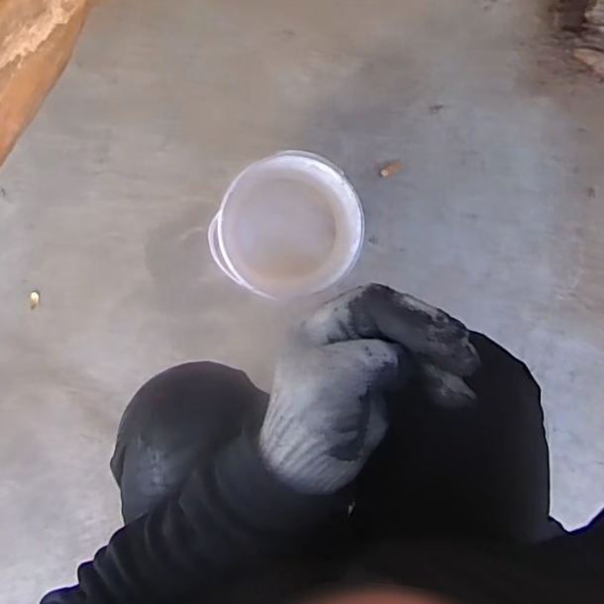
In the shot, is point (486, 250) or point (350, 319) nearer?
point (350, 319)

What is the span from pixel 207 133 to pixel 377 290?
0.500 meters

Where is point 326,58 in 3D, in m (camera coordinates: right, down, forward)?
(0.032, -0.319, 0.743)

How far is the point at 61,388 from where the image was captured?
2.560 feet

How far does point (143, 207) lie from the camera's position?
75.0 centimetres

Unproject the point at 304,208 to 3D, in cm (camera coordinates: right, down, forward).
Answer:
(0.3, -12.4, 74.6)

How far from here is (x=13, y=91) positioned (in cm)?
21.1

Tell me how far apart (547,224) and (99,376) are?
667 mm

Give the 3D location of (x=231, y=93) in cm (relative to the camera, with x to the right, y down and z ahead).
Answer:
(-9.4, -27.6, 74.7)

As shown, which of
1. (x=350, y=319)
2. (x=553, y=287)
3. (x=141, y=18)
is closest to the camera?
(x=350, y=319)

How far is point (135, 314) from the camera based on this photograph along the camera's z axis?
2.521ft

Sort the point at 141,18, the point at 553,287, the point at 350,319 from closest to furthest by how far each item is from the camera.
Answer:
the point at 350,319 → the point at 141,18 → the point at 553,287

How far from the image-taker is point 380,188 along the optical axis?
762mm

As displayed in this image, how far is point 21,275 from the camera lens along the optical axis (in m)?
0.751

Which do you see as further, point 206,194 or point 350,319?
point 206,194

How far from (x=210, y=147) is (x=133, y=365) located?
0.318 m

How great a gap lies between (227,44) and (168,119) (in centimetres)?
12.5

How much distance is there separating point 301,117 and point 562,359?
511 mm

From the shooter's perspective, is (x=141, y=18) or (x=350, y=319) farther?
(x=141, y=18)

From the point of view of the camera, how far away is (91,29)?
28.82 inches

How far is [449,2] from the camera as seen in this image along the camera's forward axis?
2.481ft

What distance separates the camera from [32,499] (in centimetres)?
79.9

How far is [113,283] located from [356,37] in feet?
1.504
